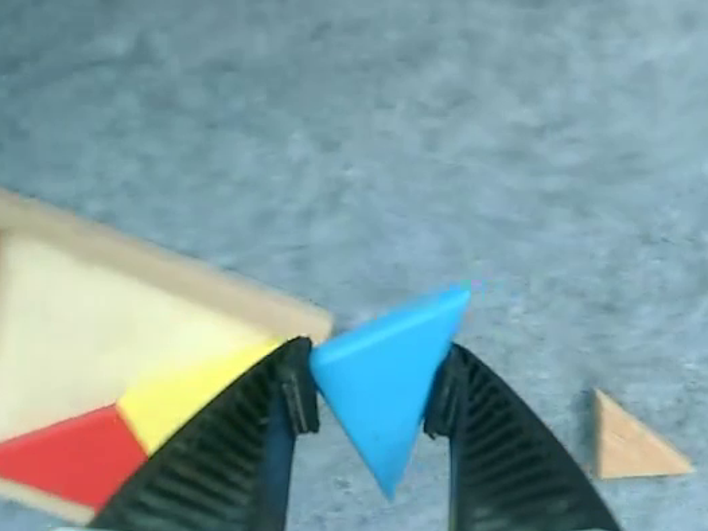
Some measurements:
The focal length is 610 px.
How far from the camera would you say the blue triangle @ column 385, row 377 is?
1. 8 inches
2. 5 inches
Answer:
2. 5 inches
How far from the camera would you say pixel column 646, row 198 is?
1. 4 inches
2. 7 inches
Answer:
2. 7 inches
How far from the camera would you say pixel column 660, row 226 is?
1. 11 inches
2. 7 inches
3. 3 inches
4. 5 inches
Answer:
2. 7 inches
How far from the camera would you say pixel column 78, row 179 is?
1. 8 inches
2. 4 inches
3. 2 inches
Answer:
1. 8 inches
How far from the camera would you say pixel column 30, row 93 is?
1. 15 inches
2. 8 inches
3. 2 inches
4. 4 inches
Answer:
2. 8 inches
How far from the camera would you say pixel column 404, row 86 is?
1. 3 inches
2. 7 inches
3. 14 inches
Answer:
2. 7 inches
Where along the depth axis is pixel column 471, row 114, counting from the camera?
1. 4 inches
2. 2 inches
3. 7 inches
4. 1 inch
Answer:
3. 7 inches
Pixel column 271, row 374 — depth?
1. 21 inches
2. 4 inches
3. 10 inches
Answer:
2. 4 inches
